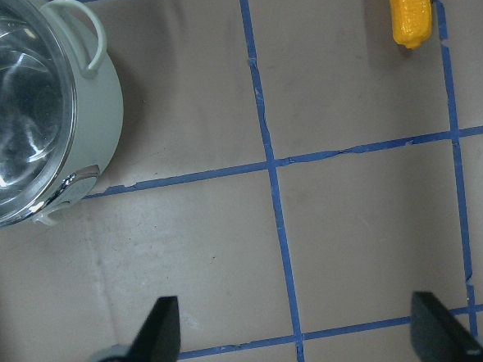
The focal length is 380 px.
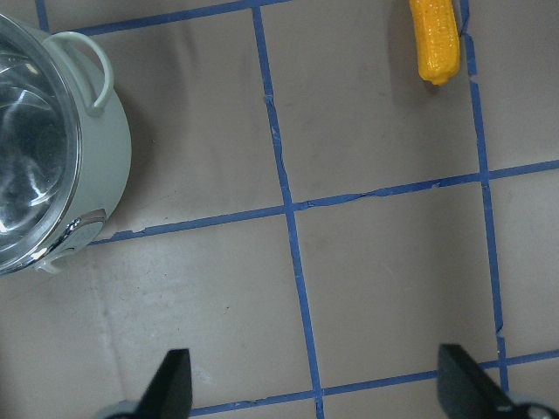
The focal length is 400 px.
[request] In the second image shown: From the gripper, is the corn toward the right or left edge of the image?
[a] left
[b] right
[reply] b
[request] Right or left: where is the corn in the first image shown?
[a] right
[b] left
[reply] a
